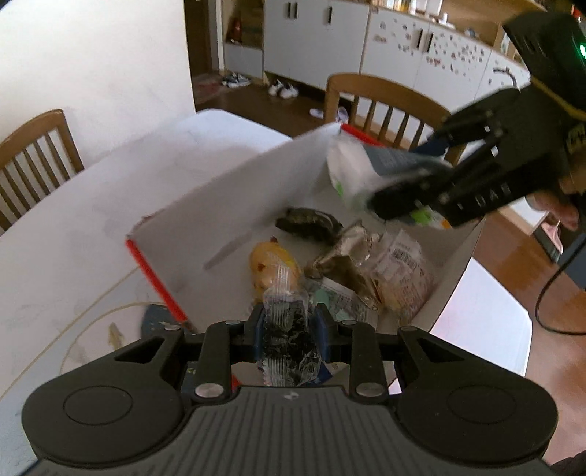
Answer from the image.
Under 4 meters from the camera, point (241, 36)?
yes
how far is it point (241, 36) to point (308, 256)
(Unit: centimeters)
276.1 centimeters
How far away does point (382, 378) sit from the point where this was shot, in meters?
0.063 meters
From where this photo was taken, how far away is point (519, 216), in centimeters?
143.1 centimeters
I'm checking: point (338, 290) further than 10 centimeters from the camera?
yes
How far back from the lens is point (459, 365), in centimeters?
6.1 centimeters
